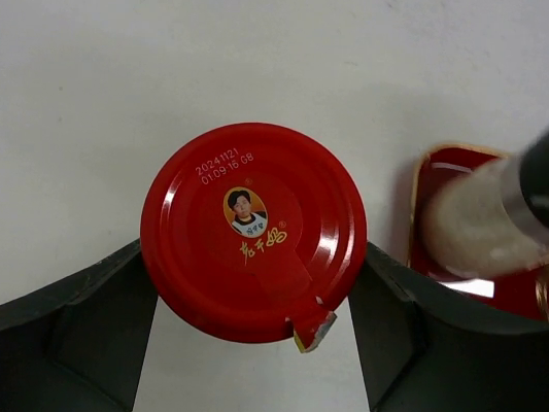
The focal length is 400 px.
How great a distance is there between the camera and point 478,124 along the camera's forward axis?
29.3cm

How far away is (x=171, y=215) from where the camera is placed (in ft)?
0.369

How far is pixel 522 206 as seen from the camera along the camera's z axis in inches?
7.02

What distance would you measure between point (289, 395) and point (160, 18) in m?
0.276

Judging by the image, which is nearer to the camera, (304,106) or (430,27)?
(304,106)

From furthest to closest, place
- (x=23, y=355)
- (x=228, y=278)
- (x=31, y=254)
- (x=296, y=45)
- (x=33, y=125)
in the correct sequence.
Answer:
(x=296, y=45) > (x=33, y=125) > (x=31, y=254) > (x=228, y=278) > (x=23, y=355)

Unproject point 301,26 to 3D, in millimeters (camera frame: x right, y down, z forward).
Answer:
(20, -138, 305)

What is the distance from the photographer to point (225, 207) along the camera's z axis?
0.374 feet

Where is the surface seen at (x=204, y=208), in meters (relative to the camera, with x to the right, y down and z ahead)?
(-0.020, 0.001, 0.114)

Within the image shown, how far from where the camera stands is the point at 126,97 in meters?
0.276

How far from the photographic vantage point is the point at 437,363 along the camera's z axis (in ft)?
0.238

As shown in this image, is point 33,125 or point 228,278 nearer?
point 228,278

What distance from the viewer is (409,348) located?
0.280 ft

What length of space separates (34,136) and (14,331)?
24.2 centimetres

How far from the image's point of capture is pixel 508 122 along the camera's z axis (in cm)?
29.6

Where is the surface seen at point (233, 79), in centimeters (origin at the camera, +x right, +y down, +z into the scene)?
(-3.0, -9.1, 28.7)

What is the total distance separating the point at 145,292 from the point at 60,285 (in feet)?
0.123

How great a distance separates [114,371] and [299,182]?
2.80 inches

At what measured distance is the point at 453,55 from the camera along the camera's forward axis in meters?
0.309

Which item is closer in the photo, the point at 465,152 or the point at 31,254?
the point at 31,254

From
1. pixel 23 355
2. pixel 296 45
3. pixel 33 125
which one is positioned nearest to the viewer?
pixel 23 355

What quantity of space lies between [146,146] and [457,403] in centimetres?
24.3

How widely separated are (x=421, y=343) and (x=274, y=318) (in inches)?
1.51
